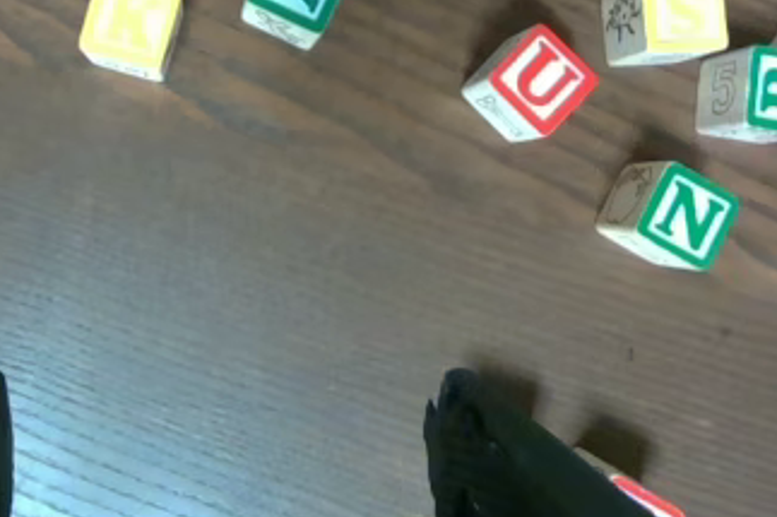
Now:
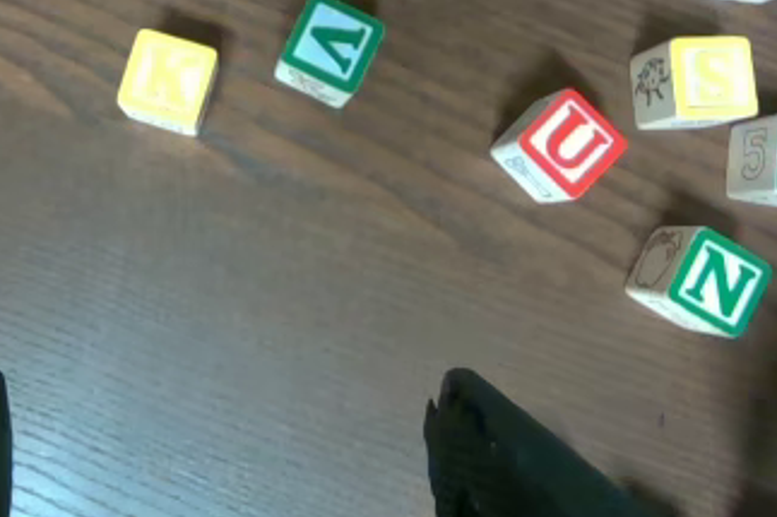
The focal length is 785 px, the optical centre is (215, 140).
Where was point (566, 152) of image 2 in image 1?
[537, 90]
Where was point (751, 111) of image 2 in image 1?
[721, 45]
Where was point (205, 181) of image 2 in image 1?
[173, 127]
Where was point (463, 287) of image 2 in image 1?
[434, 228]
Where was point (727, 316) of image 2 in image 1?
[696, 249]
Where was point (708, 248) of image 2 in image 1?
[678, 183]
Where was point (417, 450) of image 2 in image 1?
[392, 395]
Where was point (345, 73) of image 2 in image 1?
[313, 12]
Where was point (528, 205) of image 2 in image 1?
[499, 144]
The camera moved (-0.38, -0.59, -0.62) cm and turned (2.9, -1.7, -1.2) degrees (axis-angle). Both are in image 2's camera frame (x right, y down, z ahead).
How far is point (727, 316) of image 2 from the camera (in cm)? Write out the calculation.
In image 1: (696, 249)
Lens distortion: small
With the camera's turn undone = (696, 249) rotated by (-2.9, 1.7, 1.2) degrees = (730, 303)
Shift in y = 303 - 316 = -13 px
Pixels from centre = 303 - 140 = 163 px
Depth = (focal length * move down - pixels from centre * move ahead) / shift = (785 * (-0.59) - 163 * (-0.62)) / (-13) = (-463.15 - (-101.06)) / (-13) = -362.09 / (-13) = 27.9 cm
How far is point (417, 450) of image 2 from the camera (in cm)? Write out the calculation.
In image 1: (392, 395)
Lens distortion: small
With the camera's turn undone = (392, 395) rotated by (-2.9, 1.7, 1.2) degrees = (414, 446)
Shift in y = 446 - 450 = -4 px, too small to triangulate
Depth by eye: about 29.7 cm
